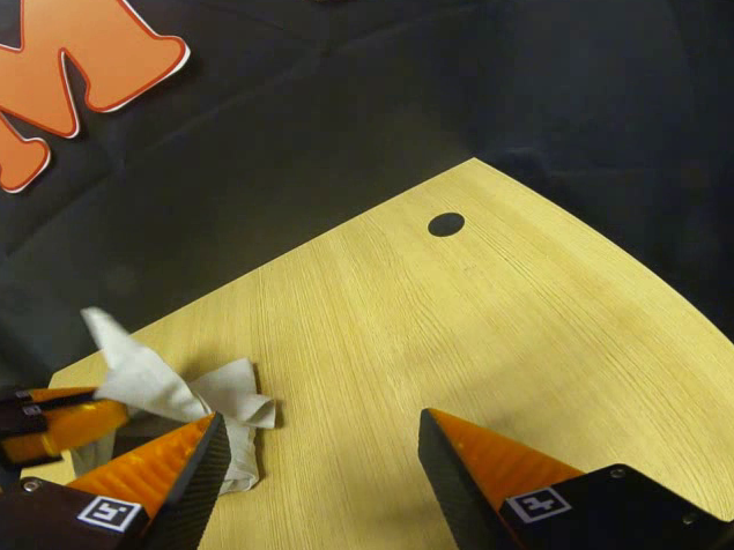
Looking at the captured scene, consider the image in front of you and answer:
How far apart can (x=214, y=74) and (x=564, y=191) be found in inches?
23.40

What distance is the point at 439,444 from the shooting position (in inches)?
4.69

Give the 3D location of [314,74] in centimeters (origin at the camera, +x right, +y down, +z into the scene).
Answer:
(-5.7, -30.5, 44.3)

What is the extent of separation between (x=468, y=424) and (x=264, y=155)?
0.503 meters

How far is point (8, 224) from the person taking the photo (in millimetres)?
428

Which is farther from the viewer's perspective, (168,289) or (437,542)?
(168,289)

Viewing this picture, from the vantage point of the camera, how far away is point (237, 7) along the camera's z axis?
334mm

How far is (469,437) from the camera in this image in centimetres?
11.9

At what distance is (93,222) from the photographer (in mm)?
495

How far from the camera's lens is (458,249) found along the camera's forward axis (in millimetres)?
490

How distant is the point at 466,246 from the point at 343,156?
9.50 inches

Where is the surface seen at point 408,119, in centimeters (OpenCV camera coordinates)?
(7.1, -26.8, 53.7)

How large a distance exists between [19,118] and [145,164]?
8.90 inches

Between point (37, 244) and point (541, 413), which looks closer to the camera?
point (541, 413)

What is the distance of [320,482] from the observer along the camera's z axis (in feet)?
1.061

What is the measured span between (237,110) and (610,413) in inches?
22.50

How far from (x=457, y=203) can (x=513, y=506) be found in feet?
1.750

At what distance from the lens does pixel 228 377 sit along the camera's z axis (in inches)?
18.85

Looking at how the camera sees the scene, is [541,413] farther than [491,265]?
No

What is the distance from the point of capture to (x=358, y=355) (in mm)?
435

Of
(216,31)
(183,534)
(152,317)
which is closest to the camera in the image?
(183,534)

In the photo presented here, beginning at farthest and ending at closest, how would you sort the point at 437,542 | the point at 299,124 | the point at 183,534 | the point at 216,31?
the point at 299,124, the point at 216,31, the point at 437,542, the point at 183,534

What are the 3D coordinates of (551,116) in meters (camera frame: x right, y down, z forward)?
(0.327, -0.304, 0.545)
